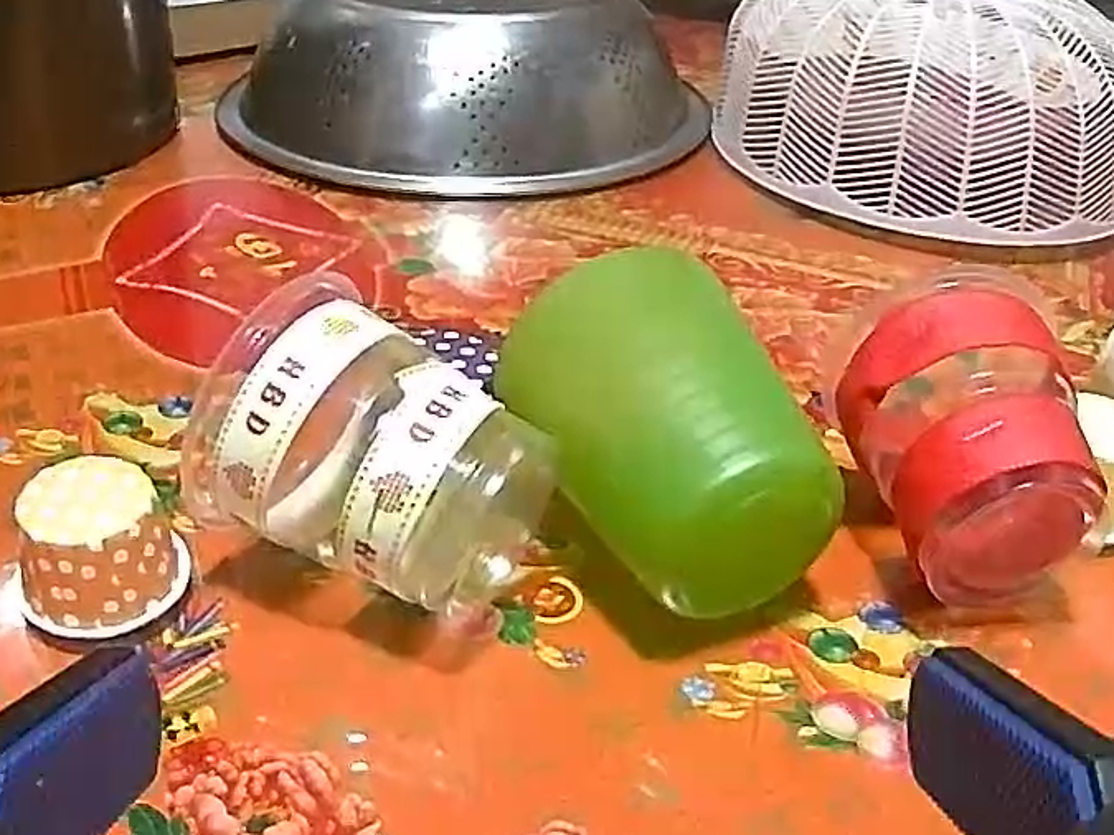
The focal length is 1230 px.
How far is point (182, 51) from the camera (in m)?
0.688
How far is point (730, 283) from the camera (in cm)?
48.2
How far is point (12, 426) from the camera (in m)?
0.377
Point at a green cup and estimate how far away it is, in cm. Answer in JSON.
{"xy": [692, 457], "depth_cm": 28.8}
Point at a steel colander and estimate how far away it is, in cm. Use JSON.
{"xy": [453, 70], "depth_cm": 54.6}
